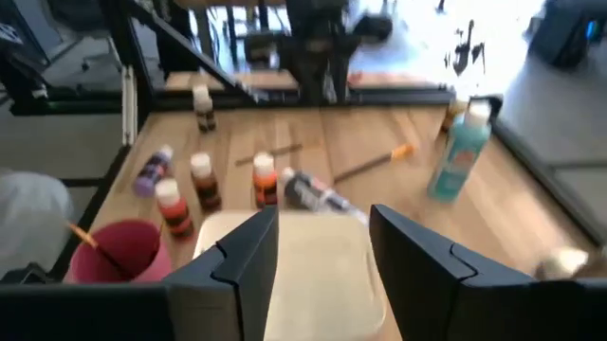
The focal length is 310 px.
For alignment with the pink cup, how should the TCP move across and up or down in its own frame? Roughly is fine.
left 183 millimetres, down 116 millimetres
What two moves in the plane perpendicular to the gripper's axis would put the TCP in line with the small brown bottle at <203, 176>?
left 145 millimetres, down 103 millimetres
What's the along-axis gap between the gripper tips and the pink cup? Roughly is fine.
163 millimetres
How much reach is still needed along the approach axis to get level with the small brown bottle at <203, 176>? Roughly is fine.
293 millimetres
